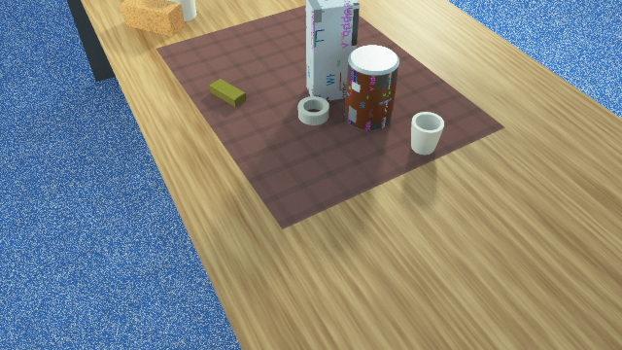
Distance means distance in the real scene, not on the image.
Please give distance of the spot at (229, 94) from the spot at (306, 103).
12.6 cm.
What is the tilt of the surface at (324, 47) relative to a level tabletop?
90 deg.
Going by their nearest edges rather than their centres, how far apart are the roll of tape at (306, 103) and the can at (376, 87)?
2.5 cm.
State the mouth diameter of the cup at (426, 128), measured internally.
3.6 cm.
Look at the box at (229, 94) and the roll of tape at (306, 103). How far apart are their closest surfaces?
9.2 cm.
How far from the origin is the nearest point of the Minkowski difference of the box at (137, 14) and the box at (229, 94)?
19.2 cm.
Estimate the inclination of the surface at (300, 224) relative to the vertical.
89 deg.
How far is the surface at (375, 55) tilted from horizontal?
0 deg.
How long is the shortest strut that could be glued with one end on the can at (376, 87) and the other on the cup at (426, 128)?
4.3 cm.
